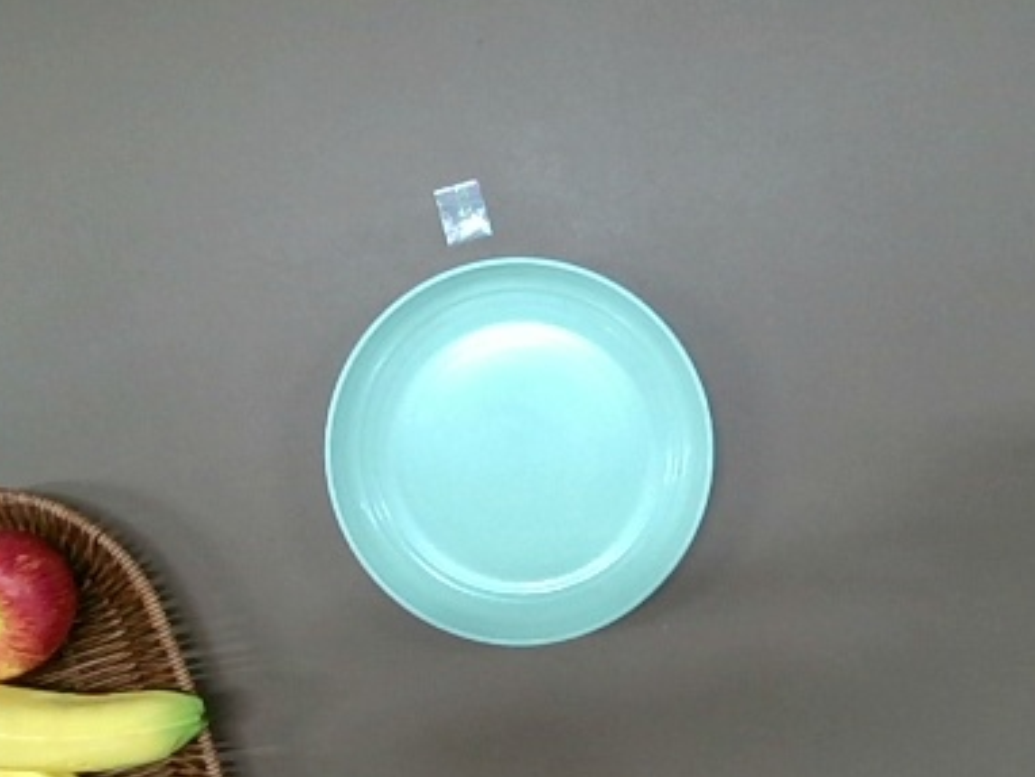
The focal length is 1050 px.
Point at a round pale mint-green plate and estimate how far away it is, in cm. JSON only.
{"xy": [518, 442], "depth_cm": 54.7}
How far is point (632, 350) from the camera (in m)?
0.54
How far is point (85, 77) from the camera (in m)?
0.55
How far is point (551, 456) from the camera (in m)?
0.55
